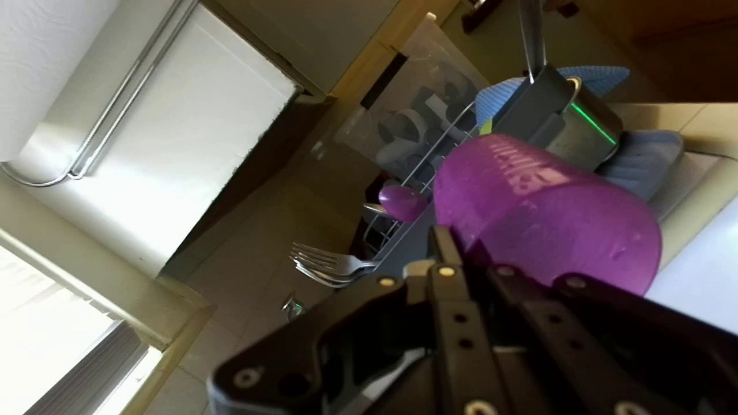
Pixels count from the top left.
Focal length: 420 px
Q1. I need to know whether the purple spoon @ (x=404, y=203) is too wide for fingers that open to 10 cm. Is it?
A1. Nope

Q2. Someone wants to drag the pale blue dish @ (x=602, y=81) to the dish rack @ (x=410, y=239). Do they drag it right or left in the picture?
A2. left

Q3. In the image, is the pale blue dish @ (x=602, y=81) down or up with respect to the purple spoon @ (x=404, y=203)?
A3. up

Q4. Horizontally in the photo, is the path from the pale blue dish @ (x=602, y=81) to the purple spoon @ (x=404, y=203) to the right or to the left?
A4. left

